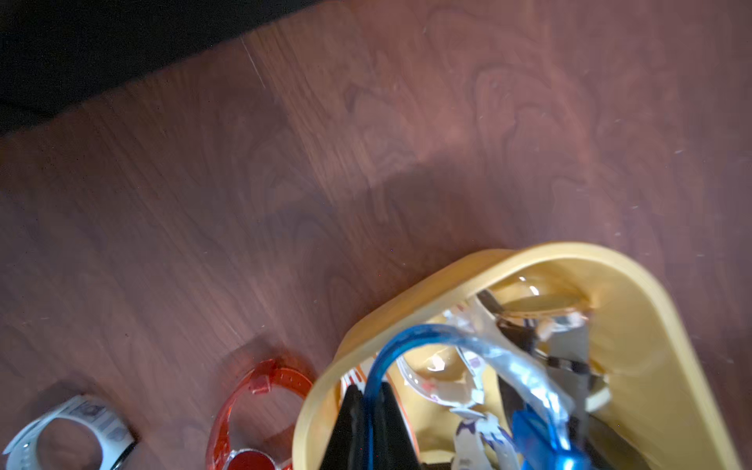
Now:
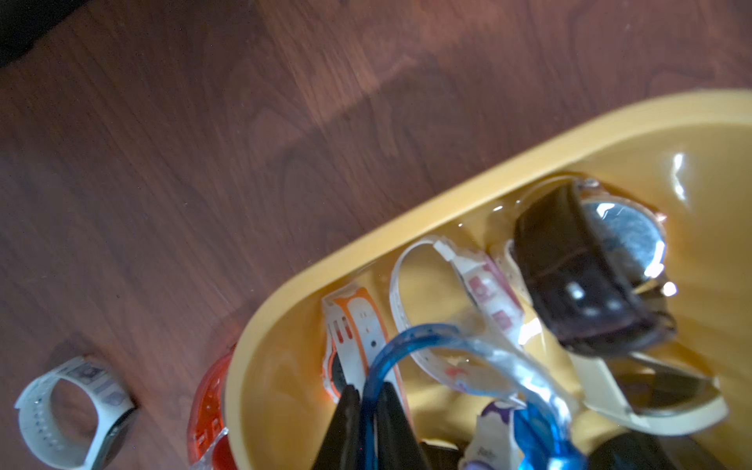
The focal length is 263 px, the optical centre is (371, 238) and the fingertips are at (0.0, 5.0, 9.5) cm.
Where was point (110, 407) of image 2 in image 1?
[114, 442]
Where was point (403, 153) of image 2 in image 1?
[392, 220]
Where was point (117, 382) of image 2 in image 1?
[118, 418]
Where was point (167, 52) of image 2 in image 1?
[199, 129]
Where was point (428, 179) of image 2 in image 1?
[410, 240]
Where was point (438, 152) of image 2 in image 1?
[417, 220]
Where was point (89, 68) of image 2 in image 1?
[120, 134]
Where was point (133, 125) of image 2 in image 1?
[160, 185]
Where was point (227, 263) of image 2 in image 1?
[241, 302]
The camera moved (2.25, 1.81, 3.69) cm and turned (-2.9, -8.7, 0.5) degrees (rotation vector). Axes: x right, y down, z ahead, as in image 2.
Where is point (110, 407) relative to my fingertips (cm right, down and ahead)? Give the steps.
Match in image 1: (114, 442)
Lens distortion: small
Corrected for the turn = (114, 442) rotated by (2.9, 8.7, -0.5) degrees = (191, 401)
Disparity in x = 191 - 110 = 81 px
Pixels from centre = 191 - 371 = -180 px
Depth = (focal length · move right - pixels from centre · move ahead) / disparity = (263 · 2.25 - (-180) · 3.69) / 81 = (591.75 - (-664.2)) / 81 = 1255.95 / 81 = 15.5 cm
Right of the camera ≈ -15.5 cm
Down from the camera ≈ 9.3 cm
From the fingertips = (right, down, depth) - fingertips = (-15.5, 9.3, 15.5) - (0.0, 5.0, 9.5) = (-15.5, 4.3, 6.0) cm
Between the fingers? no
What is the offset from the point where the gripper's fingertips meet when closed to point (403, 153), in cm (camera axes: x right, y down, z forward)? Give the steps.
Match in image 1: (392, 220)
Lens distortion: small
Corrected for the turn = (392, 220) rotated by (2.9, 8.7, -0.5) degrees = (433, 206)
Disparity in y = 206 - 153 = 53 px
Pixels from centre = 206 - 238 = -32 px
Depth = (focal length · move down - pixels from centre · move ahead) / disparity = (263 · 1.81 - (-32) · 3.69) / 53 = (476.03 - (-118.08)) / 53 = 594.11 / 53 = 11.2 cm
Right of the camera ≈ 1.4 cm
Down from the camera ≈ -3.4 cm
From the fingertips = (right, down, depth) - fingertips = (1.4, -3.4, 11.2) - (0.0, 5.0, 9.5) = (1.4, -8.4, 1.7) cm
Between the fingers? no
